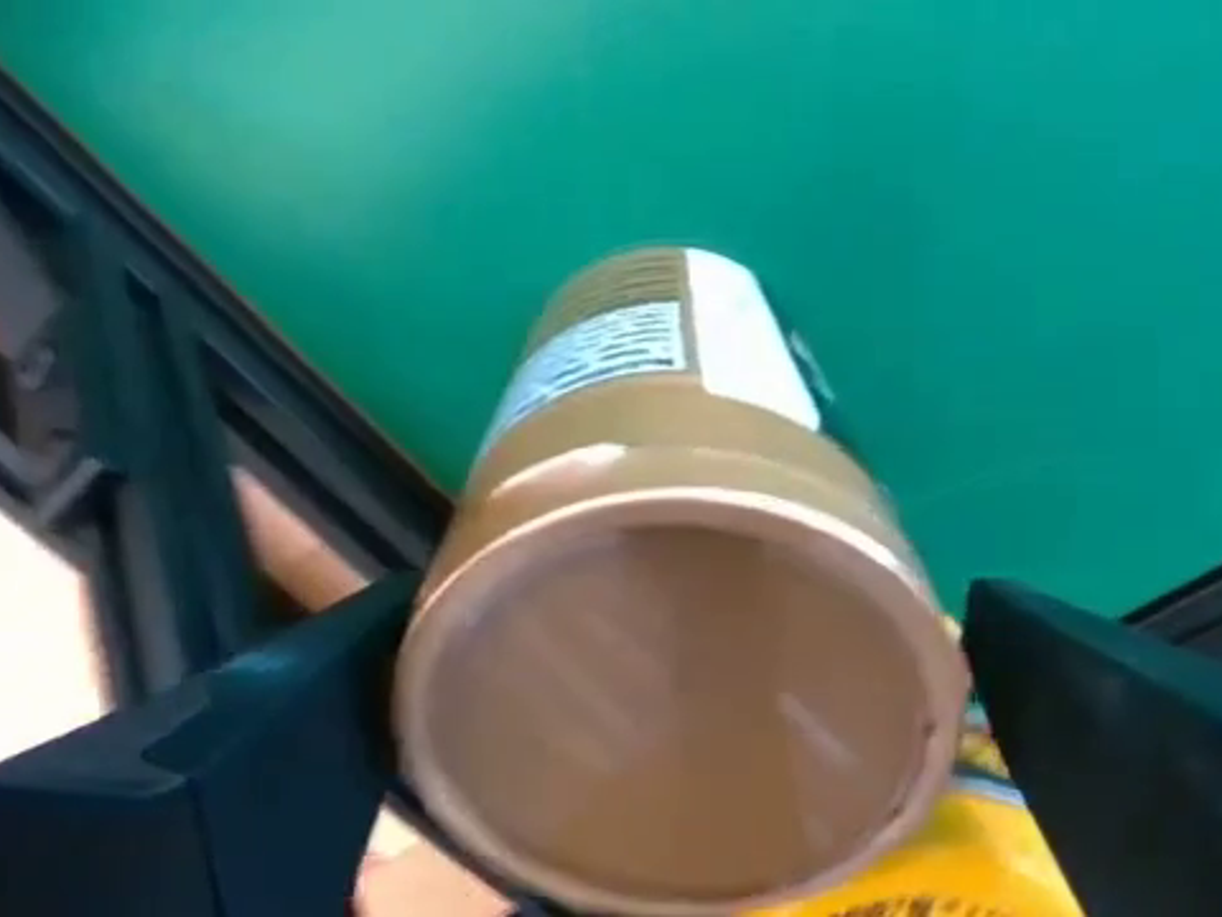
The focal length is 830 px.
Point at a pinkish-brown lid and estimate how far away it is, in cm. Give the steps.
Position in the image: (681, 689)
Edge pixels: (398, 701), (963, 701)
Span in pixels = 963 - 398 = 565 px
True span ≈ 5.9 cm
Distance from the camera = focal length * true span / span in pixels = 830 * 5.9 / 565 = 8.7 cm
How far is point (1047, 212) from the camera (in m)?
0.169
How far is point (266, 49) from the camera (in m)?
0.161
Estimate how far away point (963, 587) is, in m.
0.213
